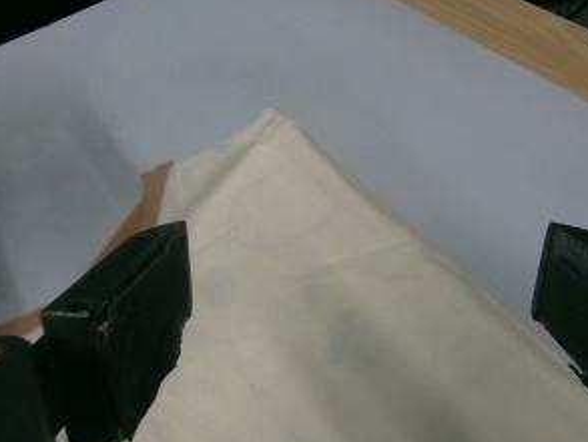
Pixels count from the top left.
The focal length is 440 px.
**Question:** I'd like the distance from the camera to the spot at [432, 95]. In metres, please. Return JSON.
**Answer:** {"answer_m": 0.29}

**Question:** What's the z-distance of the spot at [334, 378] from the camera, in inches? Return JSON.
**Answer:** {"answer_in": 8}

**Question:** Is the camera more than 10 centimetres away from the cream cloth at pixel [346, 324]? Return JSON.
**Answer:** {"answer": true}

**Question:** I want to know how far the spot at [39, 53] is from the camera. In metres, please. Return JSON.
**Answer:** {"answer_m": 0.39}

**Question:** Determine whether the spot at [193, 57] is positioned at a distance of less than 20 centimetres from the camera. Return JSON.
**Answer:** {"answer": false}

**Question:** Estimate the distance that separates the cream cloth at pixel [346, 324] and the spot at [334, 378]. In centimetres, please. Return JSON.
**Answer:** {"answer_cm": 3}

